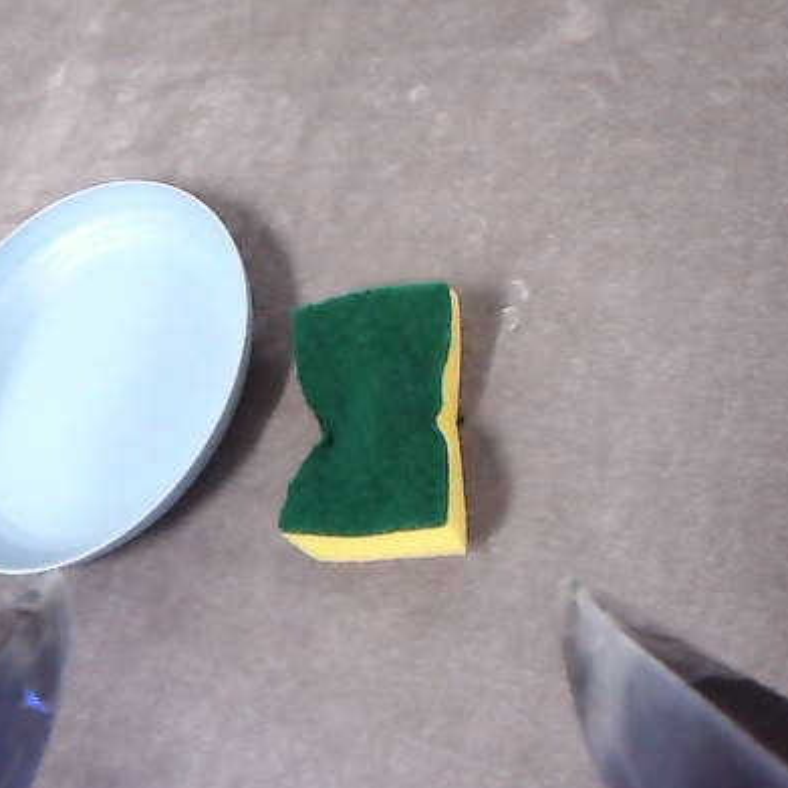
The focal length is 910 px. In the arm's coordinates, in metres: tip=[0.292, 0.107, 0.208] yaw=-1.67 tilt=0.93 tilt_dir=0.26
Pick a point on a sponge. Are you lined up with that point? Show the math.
Sponge: at (381, 422)
Going straight down, the gripper lands at: (570, 772)
Offset right in the image ≈ -0.047 m
Offset up in the image ≈ 0.118 m
Image right, in the arm's axes = (cos(yaw), sin(yaw)) = (cos(-1.67), sin(-1.67)) = (-0.099, -0.995)
Image up, in the arm's axes = (-sin(yaw), cos(yaw)) = (0.995, -0.099)
Move = offset right × image right + offset up × image up = -0.047 × (-0.099, -0.995) + 0.118 × (0.995, -0.099) = (0.122, 0.035) m
New position = tip + move = (0.292, 0.107) + (0.122, 0.035) = (0.414, 0.142) m
Length of the move = √(0.122² + 0.035²) = 0.127 m
Lined up (within 0.02 m)? 0.127 ≥ 0.02, so no
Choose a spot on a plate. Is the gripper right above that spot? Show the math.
Plate: at (77, 402)
Going straight down, the gripper lands at: (570, 772)
Offset right in the image ≈ -0.217 m
Offset up in the image ≈ 0.178 m
Image right, in the arm's axes = (cos(yaw), sin(yaw)) = (cos(-1.67), sin(-1.67)) = (-0.099, -0.995)
Image up, in the arm's axes = (-sin(yaw), cos(yaw)) = (0.995, -0.099)
Move = offset right × image right + offset up × image up = -0.217 × (-0.099, -0.995) + 0.178 × (0.995, -0.099) = (0.199, 0.198) m
New position = tip + move = (0.292, 0.107) + (0.199, 0.198) = (0.491, 0.305) m
Length of the move = √(0.199² + 0.198²) = 0.281 m
Lined up (within 0.02 m)? 0.281 ≥ 0.02, so no
